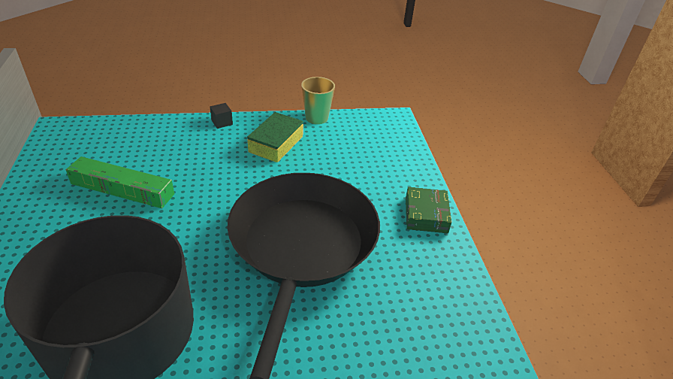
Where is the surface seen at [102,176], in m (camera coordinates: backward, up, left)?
(-0.853, 0.022, 0.400)

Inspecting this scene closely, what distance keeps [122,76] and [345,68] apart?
3.563 ft

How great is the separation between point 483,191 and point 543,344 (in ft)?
2.144

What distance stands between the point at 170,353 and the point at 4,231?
0.385 metres

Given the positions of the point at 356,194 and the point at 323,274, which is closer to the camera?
the point at 323,274

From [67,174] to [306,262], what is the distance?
453 mm

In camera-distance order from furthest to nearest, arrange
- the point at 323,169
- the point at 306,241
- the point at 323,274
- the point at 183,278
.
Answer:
the point at 323,169 > the point at 306,241 > the point at 323,274 > the point at 183,278

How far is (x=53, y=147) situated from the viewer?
95.9cm

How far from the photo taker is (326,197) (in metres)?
0.880

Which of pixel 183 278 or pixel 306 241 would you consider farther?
pixel 306 241

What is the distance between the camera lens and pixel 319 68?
8.380 ft

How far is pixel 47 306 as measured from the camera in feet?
2.182

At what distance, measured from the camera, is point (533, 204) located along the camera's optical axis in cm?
185.7

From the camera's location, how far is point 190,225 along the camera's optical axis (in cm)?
82.6

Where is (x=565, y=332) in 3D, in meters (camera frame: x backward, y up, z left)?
(-1.443, -0.411, -0.663)

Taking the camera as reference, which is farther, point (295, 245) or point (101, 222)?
point (295, 245)

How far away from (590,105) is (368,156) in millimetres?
1892

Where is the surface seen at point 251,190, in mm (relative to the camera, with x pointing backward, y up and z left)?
(-839, -2, 142)

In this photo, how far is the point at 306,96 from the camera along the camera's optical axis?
1.032 meters

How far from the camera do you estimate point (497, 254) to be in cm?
165.6

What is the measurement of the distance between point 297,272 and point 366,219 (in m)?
0.149

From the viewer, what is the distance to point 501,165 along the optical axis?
203.1 cm

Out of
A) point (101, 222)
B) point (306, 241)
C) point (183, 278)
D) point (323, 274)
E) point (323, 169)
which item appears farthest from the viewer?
point (323, 169)
